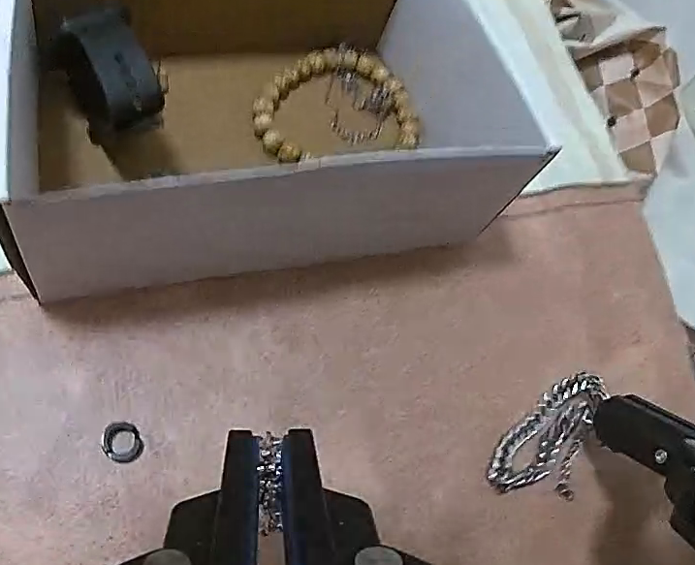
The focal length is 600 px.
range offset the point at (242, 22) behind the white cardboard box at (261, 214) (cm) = 7.2
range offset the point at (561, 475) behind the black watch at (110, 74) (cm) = 5.0
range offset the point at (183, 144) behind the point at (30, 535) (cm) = 7.6
